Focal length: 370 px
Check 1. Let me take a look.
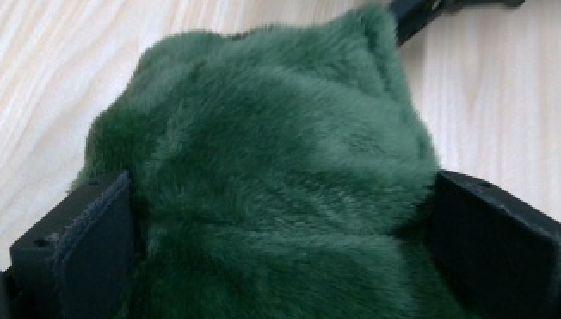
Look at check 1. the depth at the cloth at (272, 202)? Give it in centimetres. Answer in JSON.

{"answer_cm": 8.7}

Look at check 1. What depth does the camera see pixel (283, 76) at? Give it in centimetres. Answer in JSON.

{"answer_cm": 9.8}

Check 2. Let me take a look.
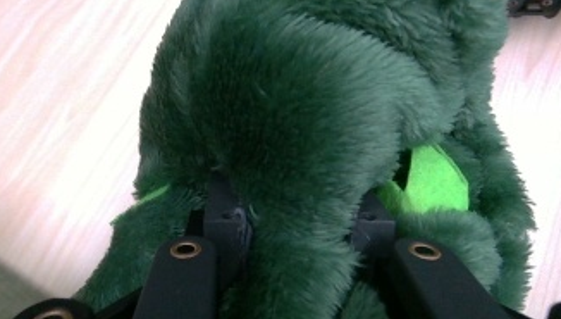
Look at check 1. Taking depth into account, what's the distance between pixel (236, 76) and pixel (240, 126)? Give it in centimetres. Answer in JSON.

{"answer_cm": 1.5}

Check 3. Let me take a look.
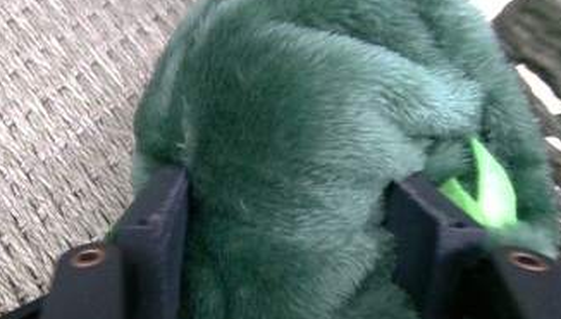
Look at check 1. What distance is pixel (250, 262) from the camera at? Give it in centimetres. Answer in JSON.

{"answer_cm": 8.2}

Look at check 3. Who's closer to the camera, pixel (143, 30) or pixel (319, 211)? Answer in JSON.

{"answer": "pixel (319, 211)"}

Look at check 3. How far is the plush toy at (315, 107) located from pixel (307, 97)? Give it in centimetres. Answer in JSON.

{"answer_cm": 0.3}

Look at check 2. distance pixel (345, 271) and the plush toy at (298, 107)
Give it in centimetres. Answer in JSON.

{"answer_cm": 3.4}

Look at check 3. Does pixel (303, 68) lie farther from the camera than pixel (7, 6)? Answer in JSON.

{"answer": false}

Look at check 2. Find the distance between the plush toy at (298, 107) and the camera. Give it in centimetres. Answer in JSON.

{"answer_cm": 7.7}

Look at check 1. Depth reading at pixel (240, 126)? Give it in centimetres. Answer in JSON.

{"answer_cm": 9.3}

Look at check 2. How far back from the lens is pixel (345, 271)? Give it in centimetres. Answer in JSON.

{"answer_cm": 7.4}

